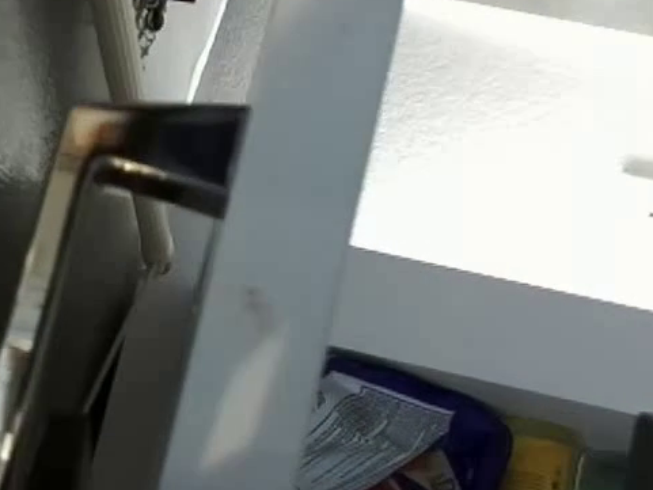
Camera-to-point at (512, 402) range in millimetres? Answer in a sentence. In this image, the depth of the point at (512, 402) is roughly 570 millimetres.
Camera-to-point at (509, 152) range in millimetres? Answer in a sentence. In this image, the depth of the point at (509, 152) is roughly 919 millimetres.
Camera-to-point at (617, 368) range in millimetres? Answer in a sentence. In this image, the depth of the point at (617, 368) is roughly 541 millimetres.
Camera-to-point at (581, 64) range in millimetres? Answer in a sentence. In this image, the depth of the point at (581, 64) is roughly 944 millimetres.
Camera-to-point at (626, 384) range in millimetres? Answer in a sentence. In this image, the depth of the point at (626, 384) is roughly 538 millimetres.
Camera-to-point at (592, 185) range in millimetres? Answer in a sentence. In this image, the depth of the point at (592, 185) is roughly 919 millimetres.
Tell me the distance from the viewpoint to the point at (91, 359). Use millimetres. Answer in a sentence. Looking through the camera, the point at (91, 359) is about 481 millimetres away.
